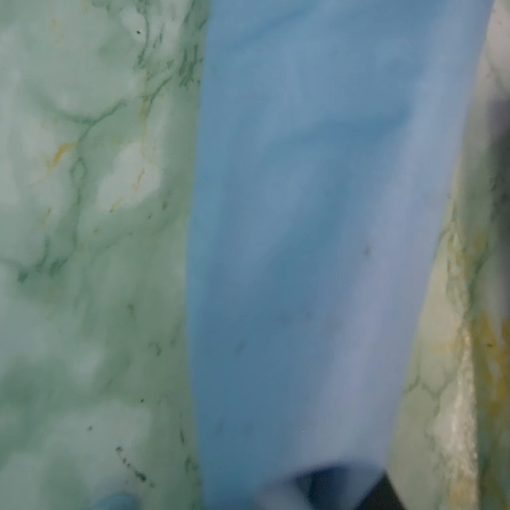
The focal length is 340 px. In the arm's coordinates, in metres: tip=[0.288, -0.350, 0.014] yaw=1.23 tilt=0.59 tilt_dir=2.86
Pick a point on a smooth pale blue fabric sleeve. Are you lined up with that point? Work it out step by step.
Smooth pale blue fabric sleeve: pixel (351, 13)
Where the gripper would land: (302, 396)
Error right in the image ≈ 0.014 m
Error up in the image ≈ 0.101 m
Image right, in the arm's axes = (cos(yaw), sin(yaw)) = (cos(1.23), sin(1.23)) = (0.334, 0.942)
Image up, in the arm's axes = (-sin(yaw), cos(yaw)) = (-0.942, 0.334)
Move = error right · image right + error up · image up = 0.014 · (0.334, 0.942) + 0.101 · (-0.942, 0.334) = (-0.090, 0.047) m
Target = tip + move = (0.288, -0.350) + (-0.090, 0.047) = (0.198, -0.303) m
Distance to move = √((-0.090)² + 0.047²) = 0.102 m
Lined up (within 0.02 m)? 0.102 ≥ 0.02, so no
